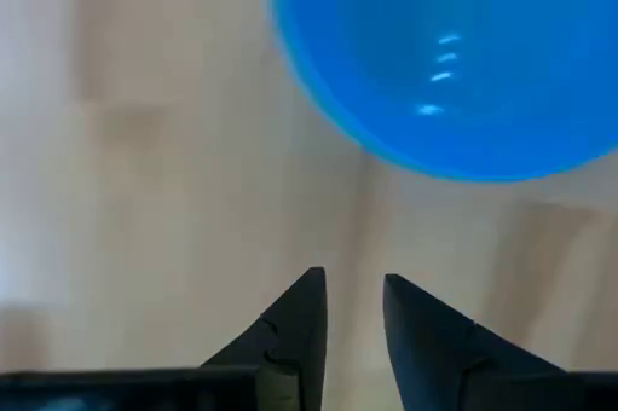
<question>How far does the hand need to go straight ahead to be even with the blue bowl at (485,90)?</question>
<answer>about 54 mm</answer>
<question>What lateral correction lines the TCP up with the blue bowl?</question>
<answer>right 49 mm</answer>
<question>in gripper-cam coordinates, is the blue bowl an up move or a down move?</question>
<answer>up</answer>
